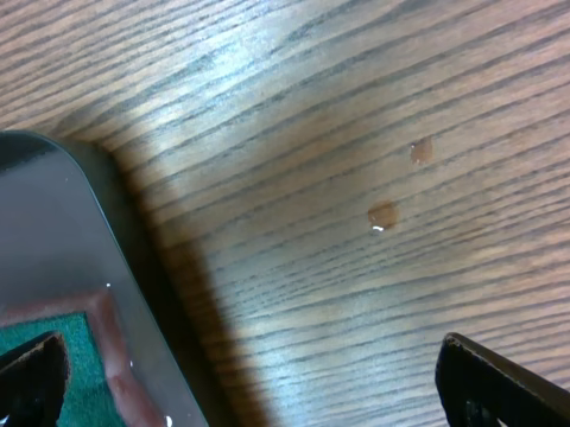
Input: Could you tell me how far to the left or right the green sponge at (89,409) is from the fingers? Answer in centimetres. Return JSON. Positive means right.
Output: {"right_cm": -7.3}
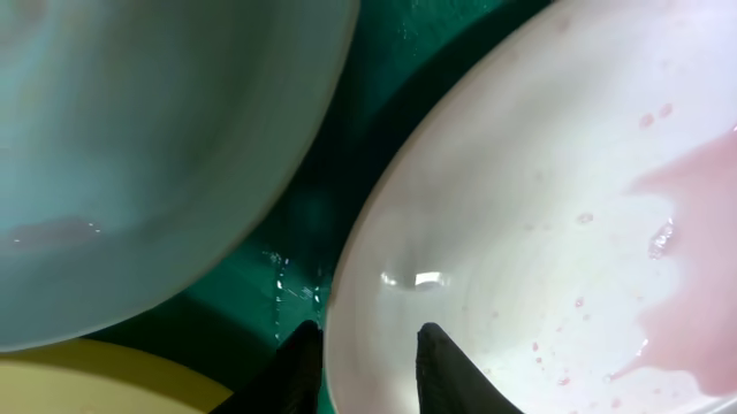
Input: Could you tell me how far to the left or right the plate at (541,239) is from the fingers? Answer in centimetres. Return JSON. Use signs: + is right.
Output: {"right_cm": 5.0}
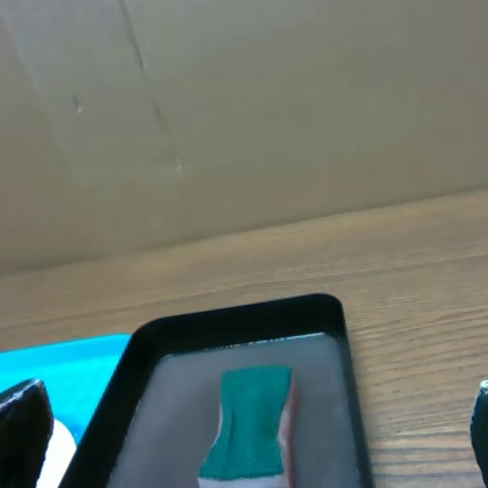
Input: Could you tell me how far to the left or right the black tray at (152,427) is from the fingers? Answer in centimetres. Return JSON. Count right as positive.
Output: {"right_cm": -8.4}
